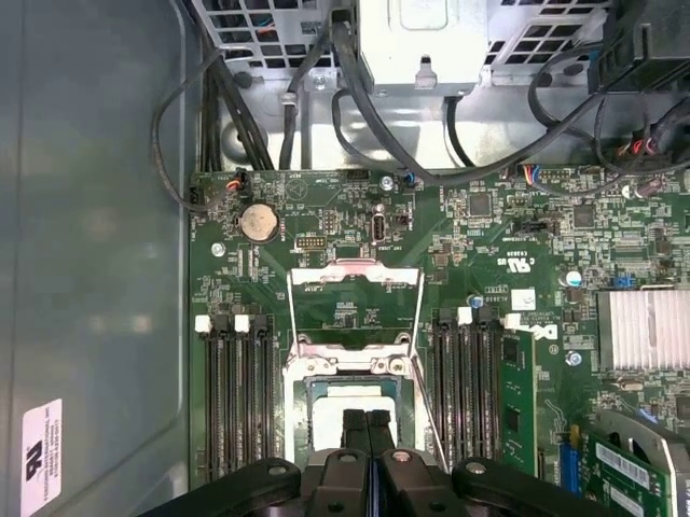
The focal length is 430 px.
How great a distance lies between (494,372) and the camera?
22.8 cm

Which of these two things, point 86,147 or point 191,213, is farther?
point 191,213

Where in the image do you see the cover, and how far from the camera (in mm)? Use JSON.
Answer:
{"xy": [356, 273], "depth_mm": 235}

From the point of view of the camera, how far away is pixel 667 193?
0.778ft

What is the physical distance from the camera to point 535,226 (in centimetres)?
23.1

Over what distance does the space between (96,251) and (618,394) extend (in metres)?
0.263

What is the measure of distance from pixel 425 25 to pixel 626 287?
0.176 meters

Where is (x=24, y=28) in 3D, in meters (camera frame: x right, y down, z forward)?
(-0.088, -0.065, 0.117)

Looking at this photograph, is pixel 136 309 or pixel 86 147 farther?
pixel 136 309

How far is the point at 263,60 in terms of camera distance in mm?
241

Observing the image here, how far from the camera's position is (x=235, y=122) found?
0.822 ft

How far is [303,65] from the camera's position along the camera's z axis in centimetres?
24.0

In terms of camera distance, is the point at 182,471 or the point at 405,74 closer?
the point at 405,74

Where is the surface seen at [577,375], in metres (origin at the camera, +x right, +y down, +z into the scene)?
(0.128, 0.061, 0.232)

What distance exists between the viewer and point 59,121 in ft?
0.433

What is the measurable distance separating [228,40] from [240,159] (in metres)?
0.065

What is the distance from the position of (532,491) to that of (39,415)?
135 millimetres

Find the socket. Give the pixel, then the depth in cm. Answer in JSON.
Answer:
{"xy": [350, 365], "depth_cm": 22.8}

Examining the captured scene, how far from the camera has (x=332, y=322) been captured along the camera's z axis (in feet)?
0.772
